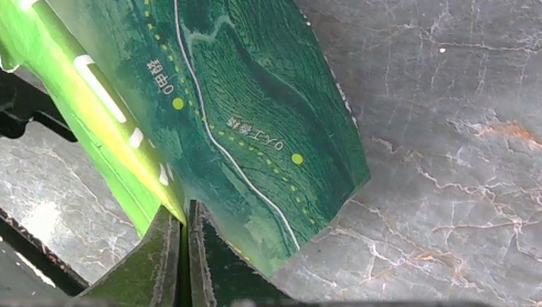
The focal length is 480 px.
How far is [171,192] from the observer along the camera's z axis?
125mm

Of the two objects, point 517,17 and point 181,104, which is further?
point 517,17

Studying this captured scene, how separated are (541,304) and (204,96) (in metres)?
0.26

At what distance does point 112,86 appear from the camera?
0.13m

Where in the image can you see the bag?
(211, 56)

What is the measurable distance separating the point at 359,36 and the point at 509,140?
0.10m

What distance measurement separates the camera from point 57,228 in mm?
357

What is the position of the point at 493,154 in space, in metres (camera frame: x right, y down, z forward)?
(0.125, 0.000, 0.295)

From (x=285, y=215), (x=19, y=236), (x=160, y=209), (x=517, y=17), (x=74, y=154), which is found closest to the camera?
(x=160, y=209)

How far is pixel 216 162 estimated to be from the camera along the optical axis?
16.4 cm

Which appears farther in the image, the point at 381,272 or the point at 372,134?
the point at 381,272

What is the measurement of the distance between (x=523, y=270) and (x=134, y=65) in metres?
0.27

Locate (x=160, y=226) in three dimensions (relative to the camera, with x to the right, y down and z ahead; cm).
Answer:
(-2.8, 1.8, 11.6)

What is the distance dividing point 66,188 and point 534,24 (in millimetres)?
317

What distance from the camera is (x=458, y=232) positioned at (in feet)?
1.01

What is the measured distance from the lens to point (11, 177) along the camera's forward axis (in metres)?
0.35

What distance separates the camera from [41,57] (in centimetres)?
13.2

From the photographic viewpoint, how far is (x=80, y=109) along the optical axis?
0.433ft
